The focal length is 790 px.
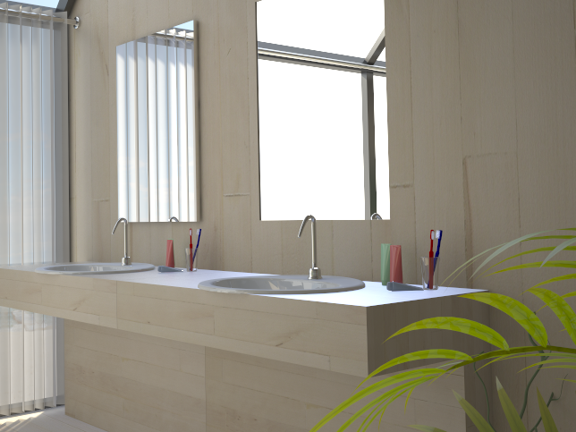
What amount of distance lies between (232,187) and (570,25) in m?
1.50

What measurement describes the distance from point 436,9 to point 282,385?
137 cm

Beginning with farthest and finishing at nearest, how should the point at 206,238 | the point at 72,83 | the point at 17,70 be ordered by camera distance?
the point at 72,83 → the point at 17,70 → the point at 206,238

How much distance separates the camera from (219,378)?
10.1ft

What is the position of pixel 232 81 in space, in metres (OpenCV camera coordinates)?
(-0.23, -0.55, 3.21)

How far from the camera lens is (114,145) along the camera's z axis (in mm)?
3909

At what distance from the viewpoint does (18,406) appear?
3947mm

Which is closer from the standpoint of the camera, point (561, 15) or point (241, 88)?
point (561, 15)

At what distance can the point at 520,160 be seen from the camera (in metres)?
2.27

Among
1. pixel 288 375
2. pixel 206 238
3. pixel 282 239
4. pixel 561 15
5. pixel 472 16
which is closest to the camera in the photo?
pixel 561 15

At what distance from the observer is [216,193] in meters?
3.30

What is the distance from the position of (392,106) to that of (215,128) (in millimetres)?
949

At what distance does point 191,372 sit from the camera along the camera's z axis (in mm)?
3218

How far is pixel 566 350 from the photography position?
0.74 meters

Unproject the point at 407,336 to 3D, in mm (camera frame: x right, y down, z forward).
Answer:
(309, 313, 2103)

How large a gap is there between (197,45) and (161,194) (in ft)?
2.27

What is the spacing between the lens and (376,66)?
104 inches

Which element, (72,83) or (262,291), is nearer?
(262,291)

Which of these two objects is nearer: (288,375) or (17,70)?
(288,375)

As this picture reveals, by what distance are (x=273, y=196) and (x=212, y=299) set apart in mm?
700

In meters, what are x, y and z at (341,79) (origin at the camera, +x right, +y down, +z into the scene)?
(0.19, -0.48, 2.77)

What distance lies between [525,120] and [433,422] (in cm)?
90

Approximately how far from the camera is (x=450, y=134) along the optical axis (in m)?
2.44
